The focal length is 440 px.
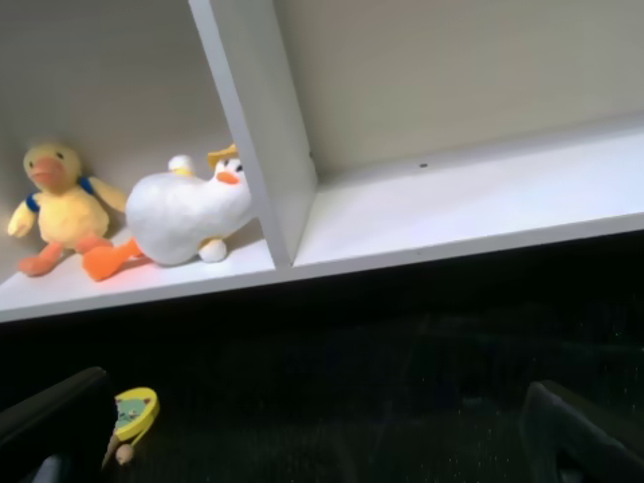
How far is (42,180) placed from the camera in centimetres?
42.6

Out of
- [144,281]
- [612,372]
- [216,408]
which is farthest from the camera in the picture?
[144,281]

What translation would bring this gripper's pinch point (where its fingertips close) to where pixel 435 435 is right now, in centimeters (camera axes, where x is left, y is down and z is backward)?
(-7.0, 9.0, -17.3)

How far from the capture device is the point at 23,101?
44.3cm

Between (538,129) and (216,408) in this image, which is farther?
(538,129)

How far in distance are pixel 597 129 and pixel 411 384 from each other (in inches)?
12.25

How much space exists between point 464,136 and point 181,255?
310mm

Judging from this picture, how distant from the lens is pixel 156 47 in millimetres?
413

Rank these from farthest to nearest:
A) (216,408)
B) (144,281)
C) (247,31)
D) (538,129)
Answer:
(538,129), (144,281), (216,408), (247,31)

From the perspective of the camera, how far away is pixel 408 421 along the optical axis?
28.5 cm

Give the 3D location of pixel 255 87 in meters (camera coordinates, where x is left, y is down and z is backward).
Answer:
(0.047, -0.108, -0.310)

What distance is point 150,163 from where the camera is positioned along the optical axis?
466 mm

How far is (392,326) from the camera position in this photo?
1.214 ft

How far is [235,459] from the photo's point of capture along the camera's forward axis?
291mm

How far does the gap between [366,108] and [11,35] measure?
347mm

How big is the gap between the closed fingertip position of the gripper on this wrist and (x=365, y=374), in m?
0.24

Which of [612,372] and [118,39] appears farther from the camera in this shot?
[118,39]

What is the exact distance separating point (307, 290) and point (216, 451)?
7.29 inches

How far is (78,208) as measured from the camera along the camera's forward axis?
445 millimetres

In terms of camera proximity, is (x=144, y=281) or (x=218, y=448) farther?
(x=144, y=281)

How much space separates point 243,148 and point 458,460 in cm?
23.2

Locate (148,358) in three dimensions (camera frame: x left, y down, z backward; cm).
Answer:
(16.4, 11.1, -41.5)

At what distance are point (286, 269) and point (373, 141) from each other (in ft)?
0.69

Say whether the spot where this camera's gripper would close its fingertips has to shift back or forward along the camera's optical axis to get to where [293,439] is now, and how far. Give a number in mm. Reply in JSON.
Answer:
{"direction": "forward", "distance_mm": 195}

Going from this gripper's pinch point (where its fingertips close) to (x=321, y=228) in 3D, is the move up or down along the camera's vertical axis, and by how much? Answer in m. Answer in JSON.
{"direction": "up", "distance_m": 0.042}

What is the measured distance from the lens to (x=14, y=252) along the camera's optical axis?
1.463 ft

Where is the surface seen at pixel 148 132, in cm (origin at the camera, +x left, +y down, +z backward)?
(17.8, -11.2, -45.1)
